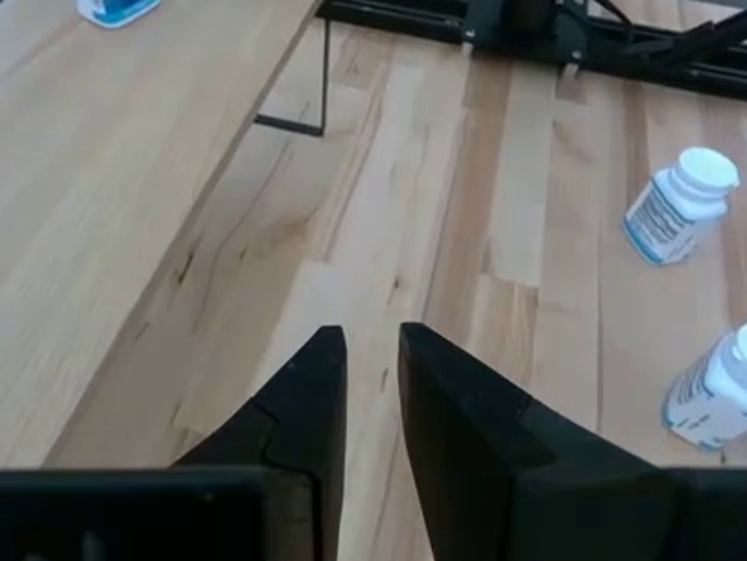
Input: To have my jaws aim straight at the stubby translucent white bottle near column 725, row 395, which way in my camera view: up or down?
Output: Down
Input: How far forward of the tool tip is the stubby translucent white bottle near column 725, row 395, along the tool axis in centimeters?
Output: 18.9 cm
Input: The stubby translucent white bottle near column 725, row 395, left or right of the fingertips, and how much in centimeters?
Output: Right 22.0 cm
